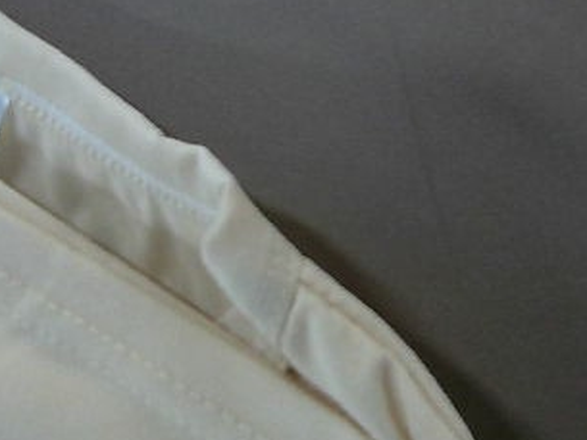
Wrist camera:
Tell me the distance from the viewpoint to the surface at (43,250). A rough figure will do. Reply in plain English.
Answer: 20 centimeters or so.
Give me the depth of the surface at (87,152). A rough figure will do. Reply in plain English.
Answer: I'd estimate 20 centimeters.
Could you estimate how far the surface at (368,271) is from the camera? A rough figure will do. Reply in plain English.
Answer: That's 19 centimeters.
